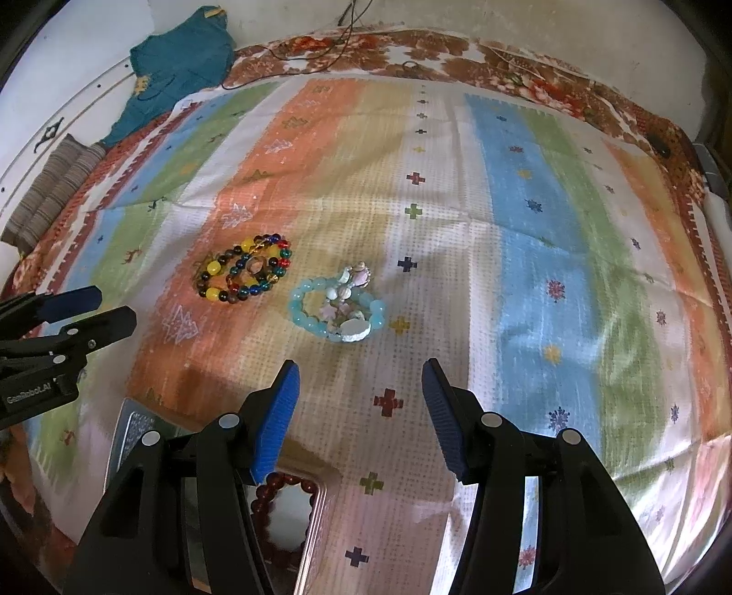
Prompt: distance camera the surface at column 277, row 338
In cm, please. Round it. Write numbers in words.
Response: Twenty-one centimetres.

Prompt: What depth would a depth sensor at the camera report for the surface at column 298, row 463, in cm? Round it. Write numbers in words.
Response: Seventeen centimetres.

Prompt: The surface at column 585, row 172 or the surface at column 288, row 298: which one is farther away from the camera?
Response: The surface at column 585, row 172.

